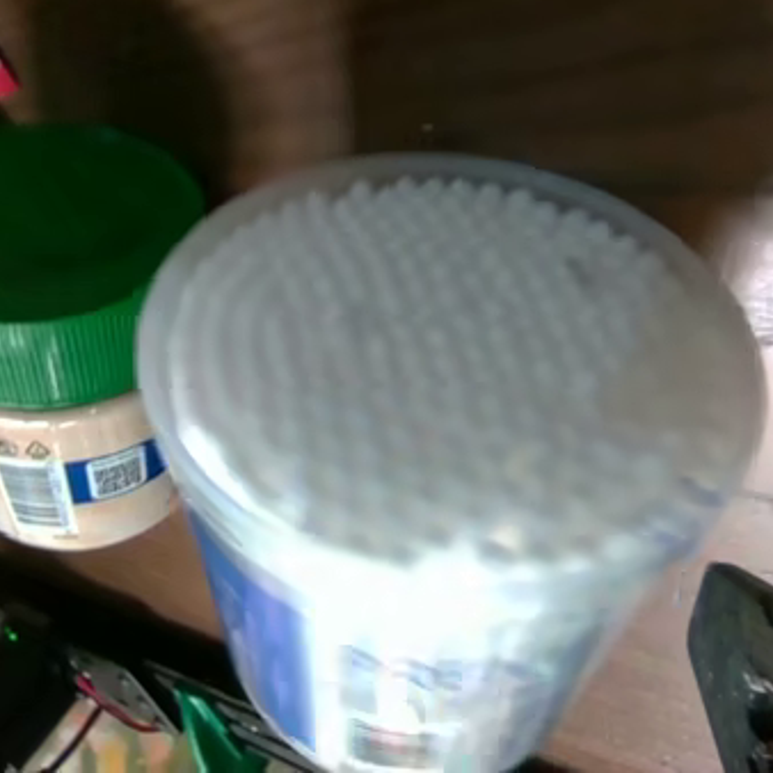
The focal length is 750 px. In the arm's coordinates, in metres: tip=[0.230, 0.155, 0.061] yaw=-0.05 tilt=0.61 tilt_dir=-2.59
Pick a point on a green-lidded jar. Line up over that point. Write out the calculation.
Green-lidded jar: at (28, 222)
Spot straight below the gripper: (508, 303)
Error right in the image ≈ -0.086 m
Error up in the image ≈ 0.012 m
Image right, in the arm's axes = (cos(yaw), sin(yaw)) = (cos(-0.05), sin(-0.05)) = (0.999, -0.050)
Image up, in the arm's axes = (-sin(yaw), cos(yaw)) = (0.050, 0.999)
Move = error right · image right + error up · image up = -0.086 · (0.999, -0.050) + 0.012 · (0.050, 0.999) = (-0.085, 0.016) m
Target = tip + move = (0.230, 0.155) + (-0.085, 0.016) = (0.145, 0.171) m
Distance to move = √((-0.085)² + 0.016²) = 0.086 m
Lined up before the move (within 0.02 m)? 0.086 ≥ 0.02, so no
